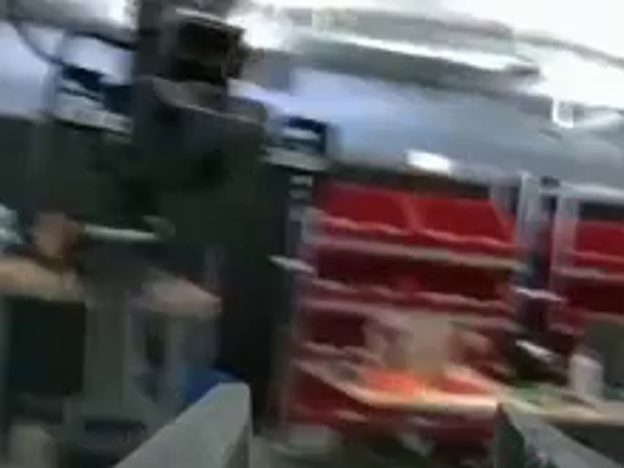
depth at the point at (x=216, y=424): 9.2 cm
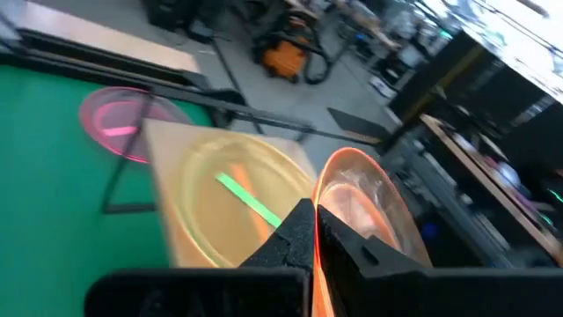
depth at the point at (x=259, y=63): 291.9 cm
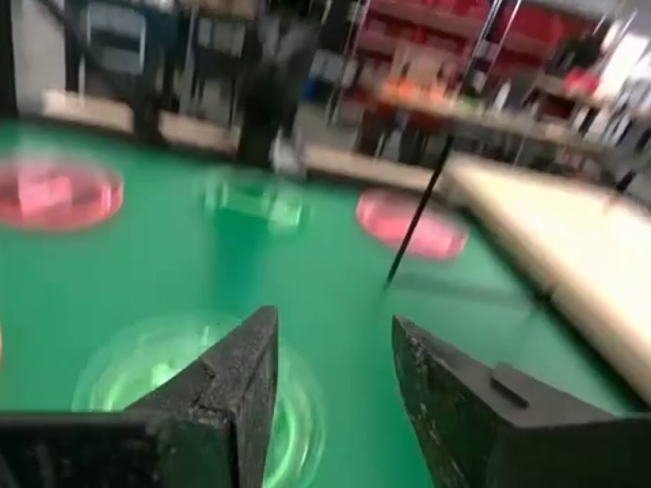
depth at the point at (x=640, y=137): 313.0 cm
